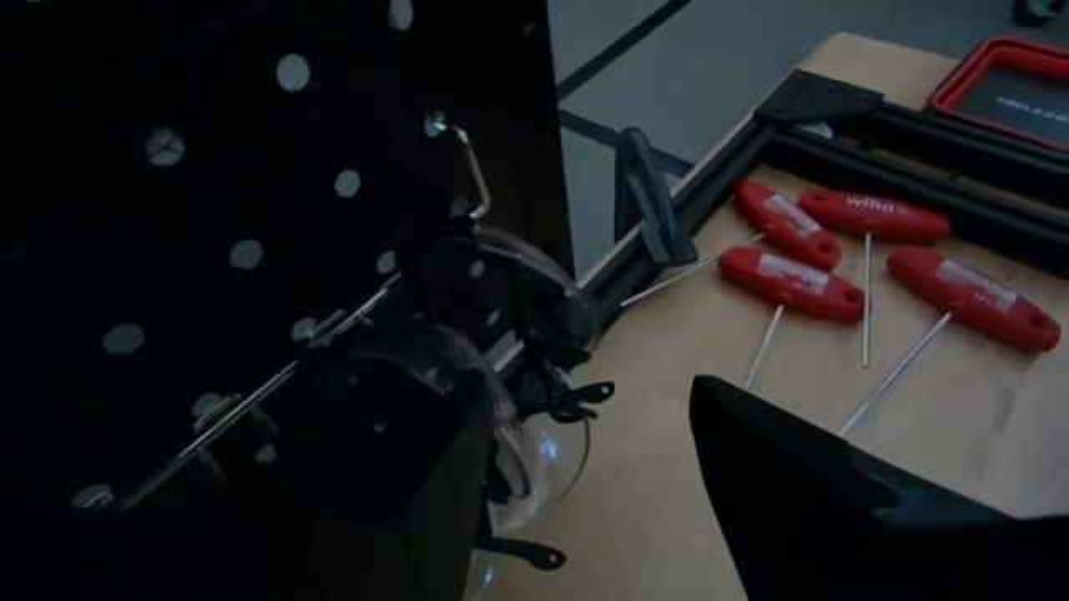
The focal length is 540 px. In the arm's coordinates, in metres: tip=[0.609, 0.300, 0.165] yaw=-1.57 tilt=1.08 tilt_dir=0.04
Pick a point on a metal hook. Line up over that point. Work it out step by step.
Metal hook: pixel (476, 179)
Going straight down, the gripper lands at: (595, 591)
Gap right in the picture ≈ -0.032 m
Gap up in the picture ≈ 0.094 m
Picture right, in the arm's axes = (cos(yaw), sin(yaw)) = (cos(-1.57), sin(-1.57)) = (0.001, -1.000)
Picture up, in the arm's axes = (-sin(yaw), cos(yaw)) = (1.000, 0.001)
Move = gap right × picture right + gap up × picture up = -0.032 × (0.001, -1.000) + 0.094 × (1.000, 0.001) = (0.094, 0.032) m
Goal = tip + move = (0.609, 0.300) + (0.094, 0.032) = (0.703, 0.332) m
Distance to move = √(0.094² + 0.032²) = 0.099 m
Lined up before the move (within 0.02 m)? 0.099 ≥ 0.02, so no
